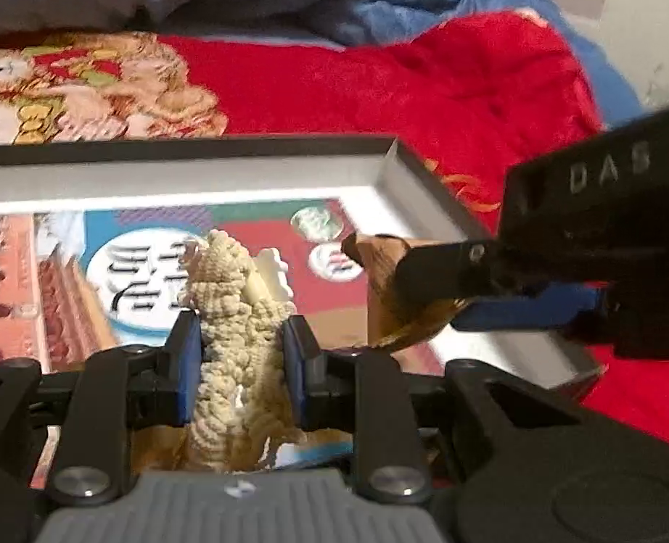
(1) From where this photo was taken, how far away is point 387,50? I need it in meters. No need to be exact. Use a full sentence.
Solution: Point 387,50 is at a depth of 0.64 meters.
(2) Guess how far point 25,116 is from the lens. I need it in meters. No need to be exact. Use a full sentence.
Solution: Point 25,116 lies at roughly 0.36 meters from the camera.
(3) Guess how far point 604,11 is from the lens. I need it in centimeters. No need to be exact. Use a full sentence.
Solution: The range from the camera to point 604,11 is 111 centimeters.
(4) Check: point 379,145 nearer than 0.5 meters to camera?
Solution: Yes
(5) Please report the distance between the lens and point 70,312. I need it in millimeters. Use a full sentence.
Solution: In this image, the depth of point 70,312 is roughly 230 millimeters.
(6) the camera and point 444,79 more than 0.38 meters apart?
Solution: Yes
